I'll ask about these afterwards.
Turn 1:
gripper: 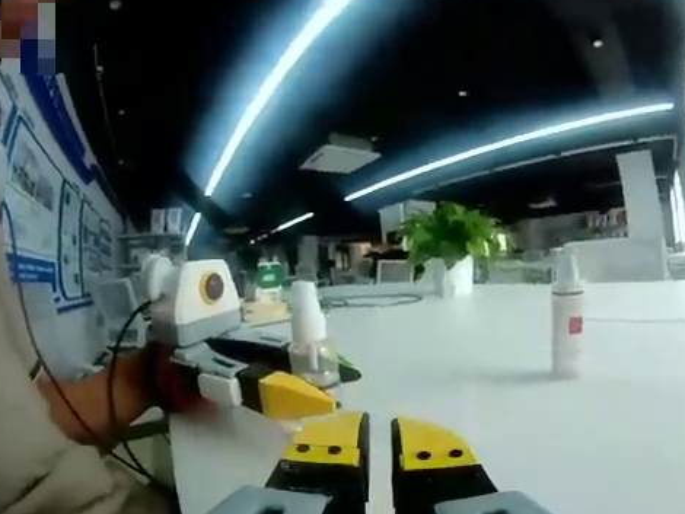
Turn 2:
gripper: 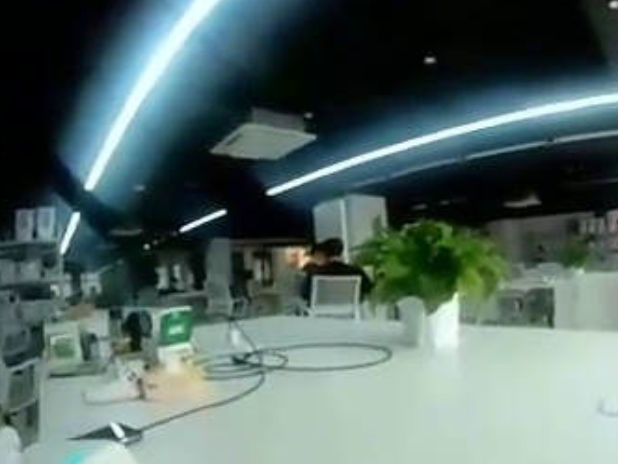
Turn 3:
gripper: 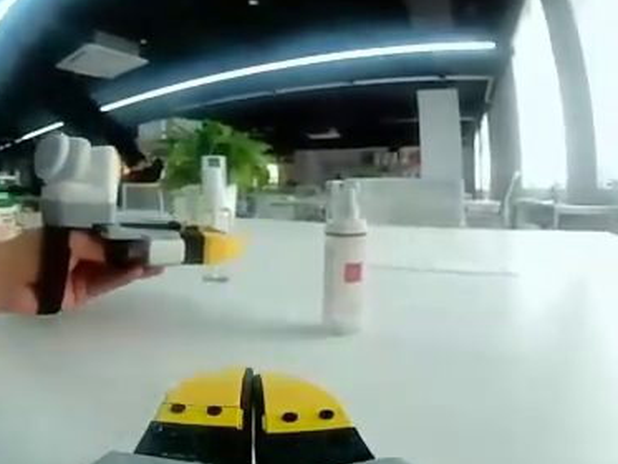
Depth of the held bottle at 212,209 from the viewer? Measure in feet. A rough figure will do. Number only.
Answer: 1
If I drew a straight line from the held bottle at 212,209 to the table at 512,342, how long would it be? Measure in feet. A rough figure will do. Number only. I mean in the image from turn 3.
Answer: 1
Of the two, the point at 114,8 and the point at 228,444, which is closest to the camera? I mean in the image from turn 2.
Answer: point at 228,444
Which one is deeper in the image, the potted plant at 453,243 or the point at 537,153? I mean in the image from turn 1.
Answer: point at 537,153
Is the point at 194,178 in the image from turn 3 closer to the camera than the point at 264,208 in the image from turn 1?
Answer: Yes.
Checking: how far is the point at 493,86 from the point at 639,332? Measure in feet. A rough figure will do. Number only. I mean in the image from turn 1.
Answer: 10
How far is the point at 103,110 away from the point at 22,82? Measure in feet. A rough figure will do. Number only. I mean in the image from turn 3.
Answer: 4
